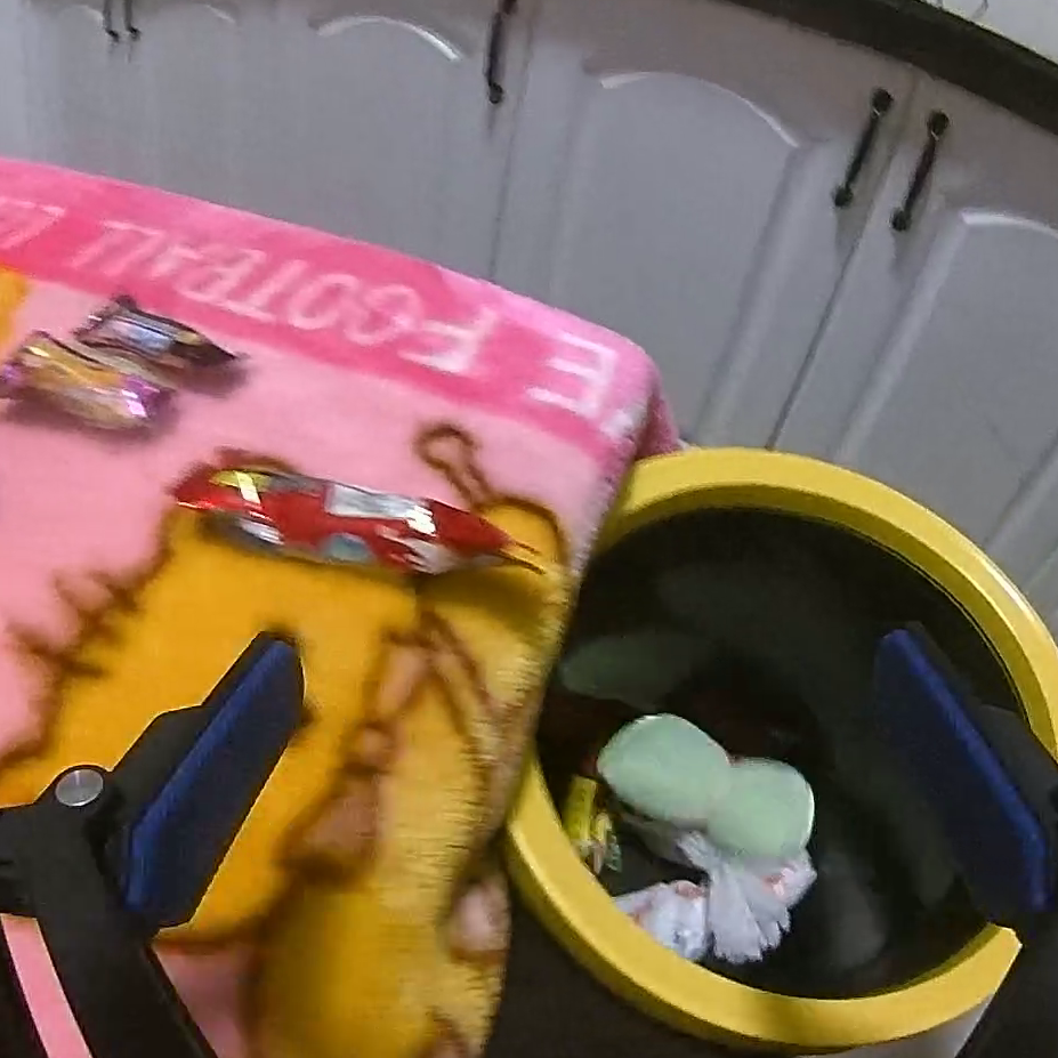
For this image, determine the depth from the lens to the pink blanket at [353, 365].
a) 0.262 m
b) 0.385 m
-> a
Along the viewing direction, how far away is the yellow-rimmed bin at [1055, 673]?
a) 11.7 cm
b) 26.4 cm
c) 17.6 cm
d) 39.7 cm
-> b
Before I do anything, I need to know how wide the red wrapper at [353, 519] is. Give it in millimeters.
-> 22 mm.
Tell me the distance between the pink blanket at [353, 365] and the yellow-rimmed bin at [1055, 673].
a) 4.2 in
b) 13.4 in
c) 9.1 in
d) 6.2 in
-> b
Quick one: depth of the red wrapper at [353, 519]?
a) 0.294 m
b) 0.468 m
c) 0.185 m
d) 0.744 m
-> c
